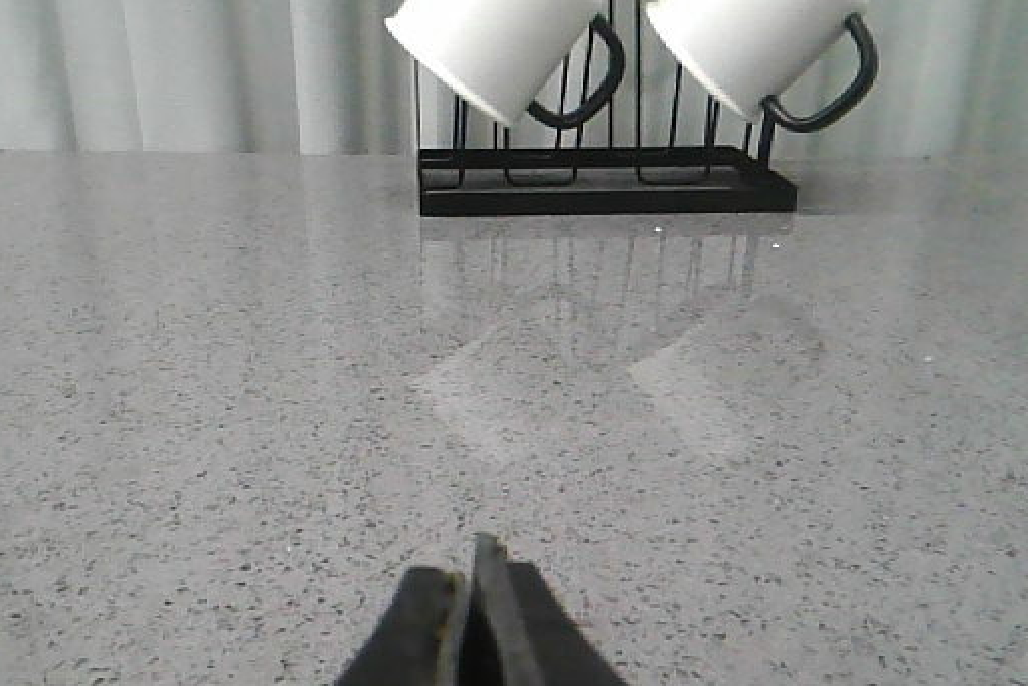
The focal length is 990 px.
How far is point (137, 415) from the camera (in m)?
0.349
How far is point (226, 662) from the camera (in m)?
0.231
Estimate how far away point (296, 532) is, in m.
0.281
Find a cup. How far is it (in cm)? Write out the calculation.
Pixel: (743, 25)
Endpoints: (666, 47), (874, 47)
Apparent size = 874 - 666 = 208 px
True size: about 11.0 cm
Depth = focal length * true size / apparent size = 990 * 11.0 / 208 = 52.4 cm
